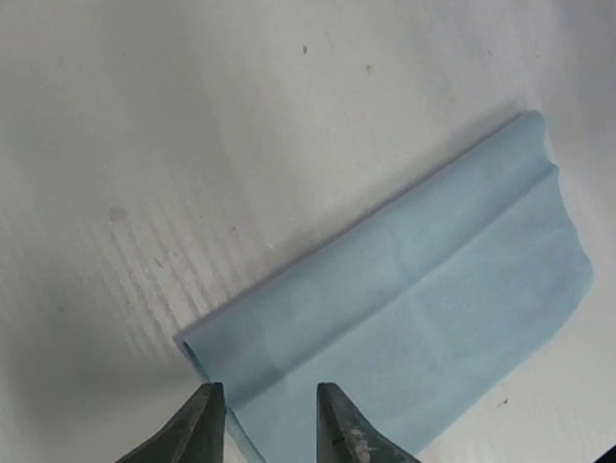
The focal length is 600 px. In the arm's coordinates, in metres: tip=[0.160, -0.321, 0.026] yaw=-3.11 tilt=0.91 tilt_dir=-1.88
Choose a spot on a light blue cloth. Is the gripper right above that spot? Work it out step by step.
Light blue cloth: pixel (411, 312)
Spot straight below the gripper: (246, 388)
Gap right in the image ≈ 0.055 m
Gap up in the image ≈ 0.019 m
Image right, in the arm's axes = (cos(yaw), sin(yaw)) = (cos(-3.11), sin(-3.11)) = (-1.000, -0.032)
Image up, in the arm's axes = (-sin(yaw), cos(yaw)) = (0.032, -1.000)
Move = gap right × image right + gap up × image up = 0.055 × (-1.000, -0.032) + 0.019 × (0.032, -1.000) = (-0.054, -0.021) m
Target = tip + move = (0.160, -0.321) + (-0.054, -0.021) = (0.106, -0.342) m
Length of the move = √((-0.054)² + (-0.021)²) = 0.058 m
Lined up (within 0.02 m)? 0.058 ≥ 0.02, so no
